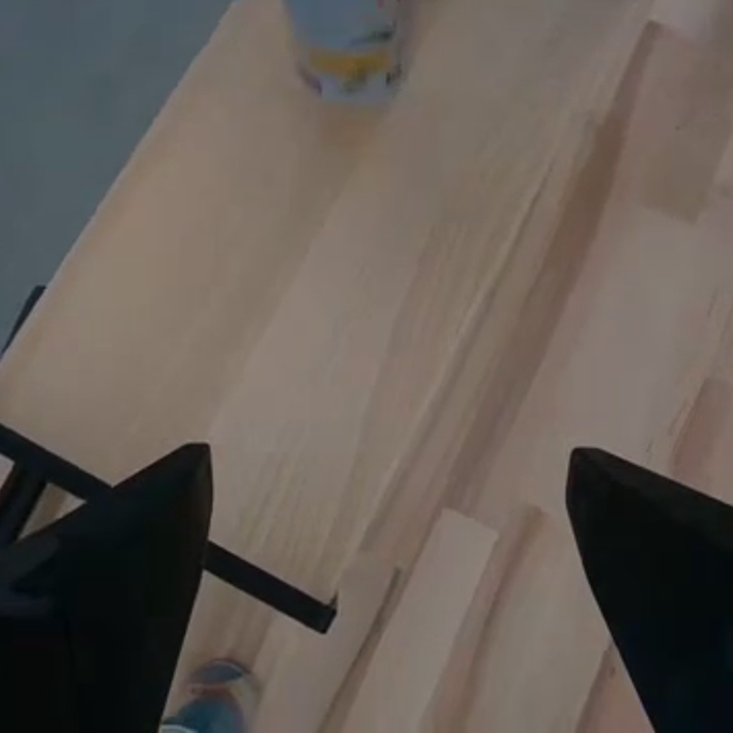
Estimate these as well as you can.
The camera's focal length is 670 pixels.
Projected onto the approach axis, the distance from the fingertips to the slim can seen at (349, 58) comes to 9.8in.
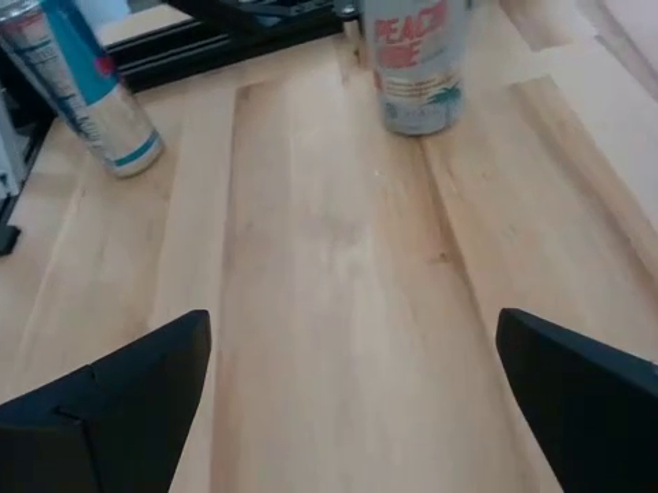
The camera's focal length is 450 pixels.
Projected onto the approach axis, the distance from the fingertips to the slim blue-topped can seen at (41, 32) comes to 7.7in.
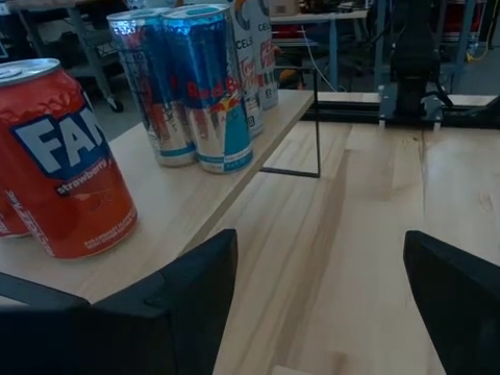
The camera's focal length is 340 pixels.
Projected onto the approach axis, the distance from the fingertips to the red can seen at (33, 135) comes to 3.1in.
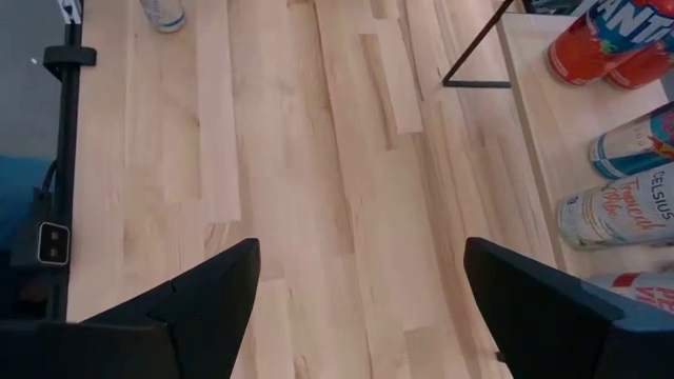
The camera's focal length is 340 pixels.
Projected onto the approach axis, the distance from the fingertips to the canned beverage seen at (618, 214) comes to 6.0in.
